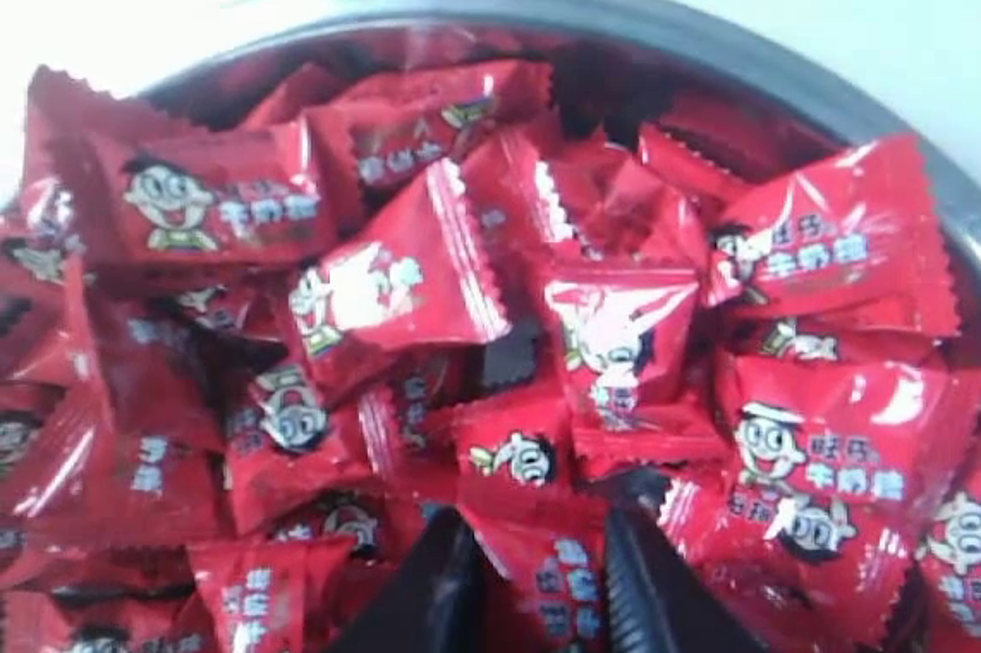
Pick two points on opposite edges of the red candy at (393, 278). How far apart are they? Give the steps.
Physical span ≈ 3.4 cm
Edges: (293, 316), (479, 246)
Span in pixels = √((479 - 293)² + (316 - 246)²) = 199 px
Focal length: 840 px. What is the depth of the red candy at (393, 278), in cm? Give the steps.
Distance from the camera = focal length · physical span / span in pixels = 840 · 3.4 / 199 = 14.4 cm
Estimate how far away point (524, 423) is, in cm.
15.5
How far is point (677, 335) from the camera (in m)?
0.132
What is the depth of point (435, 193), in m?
0.134
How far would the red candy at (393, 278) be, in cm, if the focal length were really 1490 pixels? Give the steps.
Distance from the camera = focal length · physical span / span in pixels = 1490 · 3.4 / 199 = 25.5 cm
